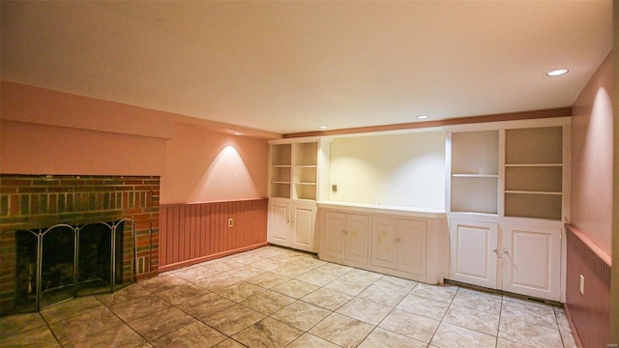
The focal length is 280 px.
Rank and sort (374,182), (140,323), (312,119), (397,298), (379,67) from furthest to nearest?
(374,182)
(312,119)
(397,298)
(140,323)
(379,67)

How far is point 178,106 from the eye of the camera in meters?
3.46

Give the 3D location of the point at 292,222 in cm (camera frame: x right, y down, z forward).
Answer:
(-32, 91, 530)

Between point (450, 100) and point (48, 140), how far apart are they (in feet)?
13.6

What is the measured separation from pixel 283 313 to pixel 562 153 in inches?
139

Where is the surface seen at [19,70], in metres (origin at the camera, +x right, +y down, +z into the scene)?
(-2.31, -0.83, 2.26)

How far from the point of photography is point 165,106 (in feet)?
11.4

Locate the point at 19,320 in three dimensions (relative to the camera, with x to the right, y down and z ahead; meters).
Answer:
(-2.68, 1.36, 2.63)

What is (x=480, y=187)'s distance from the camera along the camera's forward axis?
385 centimetres

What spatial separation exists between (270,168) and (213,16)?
167 inches

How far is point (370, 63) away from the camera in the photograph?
2014 millimetres

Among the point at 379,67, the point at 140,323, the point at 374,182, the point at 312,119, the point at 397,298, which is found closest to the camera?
the point at 379,67

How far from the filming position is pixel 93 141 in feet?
10.6

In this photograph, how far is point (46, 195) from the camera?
2982 millimetres

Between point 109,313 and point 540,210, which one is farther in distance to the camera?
point 540,210

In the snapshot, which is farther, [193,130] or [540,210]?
[193,130]

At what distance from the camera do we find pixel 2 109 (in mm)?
2568

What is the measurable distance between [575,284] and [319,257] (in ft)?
10.5

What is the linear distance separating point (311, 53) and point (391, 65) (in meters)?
0.60

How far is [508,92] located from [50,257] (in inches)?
195

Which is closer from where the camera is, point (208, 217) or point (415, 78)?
point (415, 78)

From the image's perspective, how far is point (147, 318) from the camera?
2.72 meters

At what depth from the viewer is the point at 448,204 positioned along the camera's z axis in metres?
3.82
